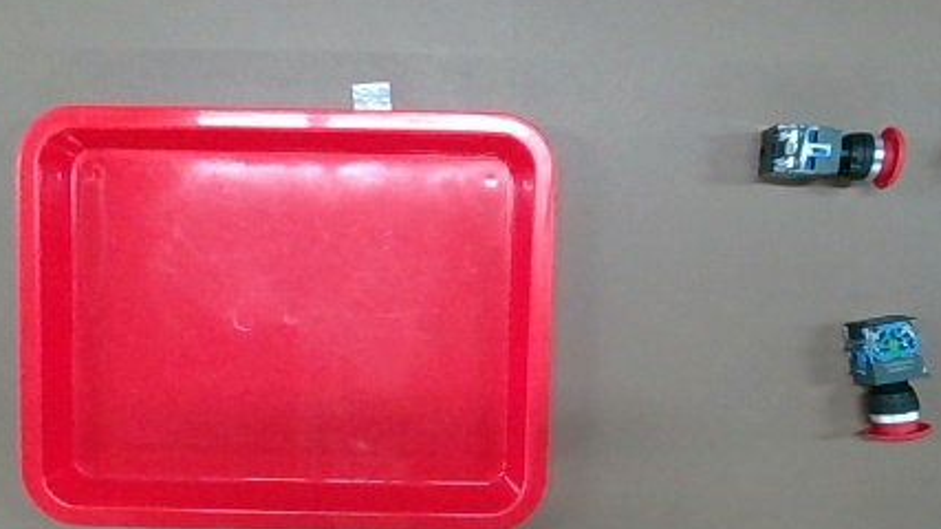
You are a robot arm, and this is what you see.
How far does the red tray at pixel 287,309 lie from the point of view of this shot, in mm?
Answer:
It's roughly 559 mm from the lens.
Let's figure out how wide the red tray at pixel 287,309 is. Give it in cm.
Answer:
Roughly 33.0 cm.
